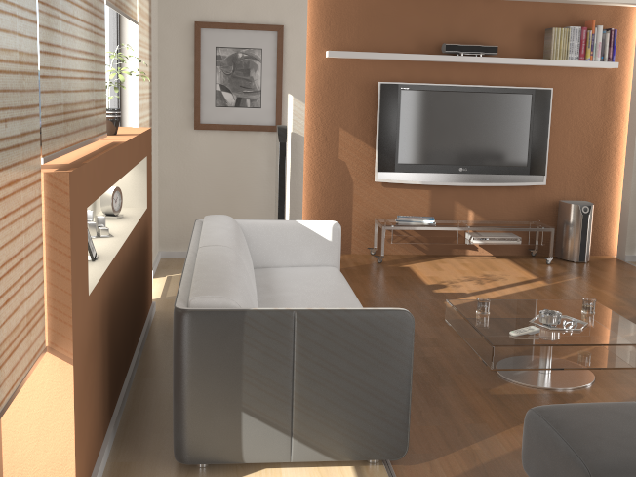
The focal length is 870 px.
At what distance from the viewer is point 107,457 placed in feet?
11.4

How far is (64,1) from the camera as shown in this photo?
302cm

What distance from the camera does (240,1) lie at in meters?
7.18

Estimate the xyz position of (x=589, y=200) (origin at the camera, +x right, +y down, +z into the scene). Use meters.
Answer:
(2.55, -0.36, 8.04)

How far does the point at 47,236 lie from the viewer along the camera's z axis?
271cm

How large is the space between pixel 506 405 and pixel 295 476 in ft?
4.25

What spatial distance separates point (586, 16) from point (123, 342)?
5.52 metres

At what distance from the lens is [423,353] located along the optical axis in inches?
195

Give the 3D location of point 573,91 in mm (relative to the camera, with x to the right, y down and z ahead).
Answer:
(2336, -1348, 7846)

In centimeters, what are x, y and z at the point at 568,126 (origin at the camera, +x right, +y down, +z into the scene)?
(231, -103, 790)

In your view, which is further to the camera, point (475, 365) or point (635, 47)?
point (635, 47)

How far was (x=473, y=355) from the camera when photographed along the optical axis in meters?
4.94

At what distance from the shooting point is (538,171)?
7846 millimetres

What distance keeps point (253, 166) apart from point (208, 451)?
14.3ft

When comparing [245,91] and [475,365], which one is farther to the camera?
[245,91]

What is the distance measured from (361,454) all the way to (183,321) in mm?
869

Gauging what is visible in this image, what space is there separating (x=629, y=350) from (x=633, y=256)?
3670 millimetres

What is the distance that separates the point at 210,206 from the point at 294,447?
170 inches

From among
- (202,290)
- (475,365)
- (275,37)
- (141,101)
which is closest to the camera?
(202,290)

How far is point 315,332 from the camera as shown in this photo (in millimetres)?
3268

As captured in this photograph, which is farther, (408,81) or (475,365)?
(408,81)

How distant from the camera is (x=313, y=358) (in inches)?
129

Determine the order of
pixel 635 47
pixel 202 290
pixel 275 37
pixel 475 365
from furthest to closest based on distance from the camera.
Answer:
pixel 635 47 → pixel 275 37 → pixel 475 365 → pixel 202 290
